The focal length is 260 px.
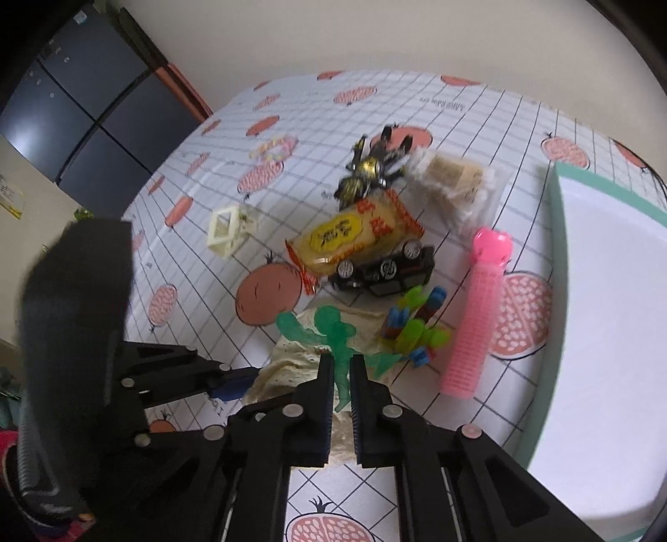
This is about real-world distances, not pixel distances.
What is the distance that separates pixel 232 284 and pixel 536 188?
1.001 feet

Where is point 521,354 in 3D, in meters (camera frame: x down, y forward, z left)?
(0.039, 0.131, -0.118)

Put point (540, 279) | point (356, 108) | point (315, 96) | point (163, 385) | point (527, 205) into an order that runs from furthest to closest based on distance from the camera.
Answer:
point (315, 96) > point (356, 108) > point (527, 205) > point (540, 279) > point (163, 385)

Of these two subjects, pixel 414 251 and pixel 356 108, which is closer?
pixel 414 251

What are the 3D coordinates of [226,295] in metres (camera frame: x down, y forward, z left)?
(0.002, 0.236, 0.110)

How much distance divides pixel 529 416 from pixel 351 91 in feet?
1.569

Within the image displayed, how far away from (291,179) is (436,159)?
0.551ft

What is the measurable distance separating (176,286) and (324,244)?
215mm

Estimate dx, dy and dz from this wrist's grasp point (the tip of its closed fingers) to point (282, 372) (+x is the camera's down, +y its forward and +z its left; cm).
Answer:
(1.2, 2.0, 3.5)

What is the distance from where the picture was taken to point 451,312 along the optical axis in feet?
0.521

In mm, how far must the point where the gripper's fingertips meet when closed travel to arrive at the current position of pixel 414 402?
59

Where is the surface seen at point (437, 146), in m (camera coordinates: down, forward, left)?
(-0.151, 0.220, -0.103)

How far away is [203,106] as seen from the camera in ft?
3.616

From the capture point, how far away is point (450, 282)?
0.548 feet

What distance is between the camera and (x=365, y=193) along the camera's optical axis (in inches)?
7.64

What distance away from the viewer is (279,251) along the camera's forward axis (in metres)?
0.232

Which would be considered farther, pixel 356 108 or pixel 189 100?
pixel 189 100

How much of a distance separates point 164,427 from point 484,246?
0.333 m

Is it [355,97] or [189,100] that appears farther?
[189,100]

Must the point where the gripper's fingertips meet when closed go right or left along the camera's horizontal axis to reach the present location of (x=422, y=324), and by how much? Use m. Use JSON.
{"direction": "right", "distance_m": 0.049}

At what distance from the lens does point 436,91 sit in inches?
10.40

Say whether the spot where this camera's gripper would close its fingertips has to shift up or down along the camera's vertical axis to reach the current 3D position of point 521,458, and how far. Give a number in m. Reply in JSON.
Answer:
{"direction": "down", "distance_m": 0.057}

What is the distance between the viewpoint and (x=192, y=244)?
298 millimetres

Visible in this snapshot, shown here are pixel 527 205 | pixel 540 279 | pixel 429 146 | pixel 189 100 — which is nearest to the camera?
pixel 540 279

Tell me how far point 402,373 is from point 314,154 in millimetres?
263

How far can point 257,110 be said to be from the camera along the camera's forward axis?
1.432 ft

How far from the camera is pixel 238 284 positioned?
0.236m
